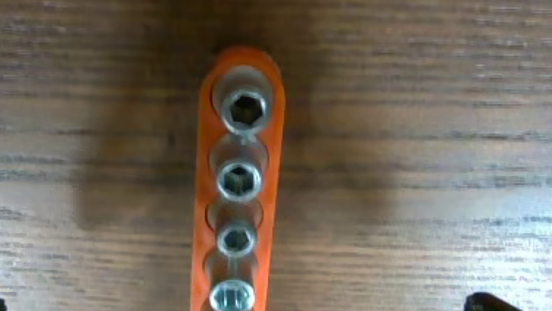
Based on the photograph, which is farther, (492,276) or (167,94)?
(492,276)

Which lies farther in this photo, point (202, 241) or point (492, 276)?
point (492, 276)

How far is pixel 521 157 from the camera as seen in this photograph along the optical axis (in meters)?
0.109

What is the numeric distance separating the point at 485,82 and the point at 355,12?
0.104 feet

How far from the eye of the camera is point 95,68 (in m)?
0.095

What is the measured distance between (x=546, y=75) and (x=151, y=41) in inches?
3.21

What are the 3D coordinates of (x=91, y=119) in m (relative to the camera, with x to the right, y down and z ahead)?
(-0.040, -0.008, 0.099)

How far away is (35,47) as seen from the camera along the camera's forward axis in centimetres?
9.3

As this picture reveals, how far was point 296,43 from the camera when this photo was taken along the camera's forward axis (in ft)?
0.314

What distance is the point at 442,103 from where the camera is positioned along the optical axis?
0.339 feet

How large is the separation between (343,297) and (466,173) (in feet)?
0.139

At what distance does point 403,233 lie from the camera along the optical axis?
0.115 metres

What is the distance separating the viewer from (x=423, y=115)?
10.4cm

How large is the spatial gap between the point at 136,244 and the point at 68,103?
1.45 inches

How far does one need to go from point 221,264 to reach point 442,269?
0.191 feet

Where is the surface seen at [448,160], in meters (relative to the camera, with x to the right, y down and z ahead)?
(0.038, 0.001, 0.108)

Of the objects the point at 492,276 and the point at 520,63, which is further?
the point at 492,276

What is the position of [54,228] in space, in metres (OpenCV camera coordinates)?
(-0.053, 0.017, 0.109)

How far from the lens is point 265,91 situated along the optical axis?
0.081m

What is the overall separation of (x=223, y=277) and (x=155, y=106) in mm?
38

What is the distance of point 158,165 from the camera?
10.4 cm
